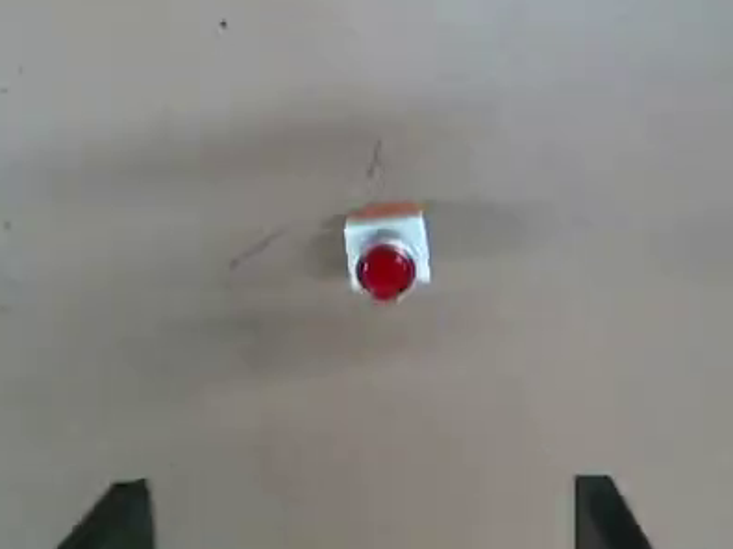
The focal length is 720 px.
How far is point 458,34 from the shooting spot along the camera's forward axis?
341 mm

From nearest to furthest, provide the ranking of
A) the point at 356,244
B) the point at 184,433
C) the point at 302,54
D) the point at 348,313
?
the point at 356,244 < the point at 302,54 < the point at 348,313 < the point at 184,433

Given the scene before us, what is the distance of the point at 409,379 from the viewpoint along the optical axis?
0.396 metres

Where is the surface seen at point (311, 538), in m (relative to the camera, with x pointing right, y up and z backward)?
(-0.031, -0.154, -0.429)

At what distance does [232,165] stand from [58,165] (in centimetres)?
8.9

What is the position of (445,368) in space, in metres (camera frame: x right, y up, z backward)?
(0.043, -0.051, -0.393)

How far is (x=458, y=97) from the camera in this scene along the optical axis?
350mm

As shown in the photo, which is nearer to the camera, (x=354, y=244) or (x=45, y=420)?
(x=354, y=244)

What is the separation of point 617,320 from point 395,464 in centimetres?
14.8

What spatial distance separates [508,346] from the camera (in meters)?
0.388

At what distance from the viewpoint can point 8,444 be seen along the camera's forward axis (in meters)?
0.421

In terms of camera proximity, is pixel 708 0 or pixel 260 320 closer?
pixel 708 0

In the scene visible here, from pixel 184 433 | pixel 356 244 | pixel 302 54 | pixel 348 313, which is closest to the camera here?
pixel 356 244

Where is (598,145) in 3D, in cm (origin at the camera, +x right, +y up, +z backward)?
(11.8, 6.6, -35.3)

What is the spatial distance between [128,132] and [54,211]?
0.194 feet

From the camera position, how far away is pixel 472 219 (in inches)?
14.48

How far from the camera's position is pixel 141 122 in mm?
363

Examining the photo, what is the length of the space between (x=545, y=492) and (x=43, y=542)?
0.294m

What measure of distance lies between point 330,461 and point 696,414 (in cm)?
20.7

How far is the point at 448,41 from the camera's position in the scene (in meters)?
0.342

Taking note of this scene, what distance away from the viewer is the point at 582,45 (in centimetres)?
33.9

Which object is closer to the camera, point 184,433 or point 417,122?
point 417,122

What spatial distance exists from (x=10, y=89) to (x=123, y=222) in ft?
0.278
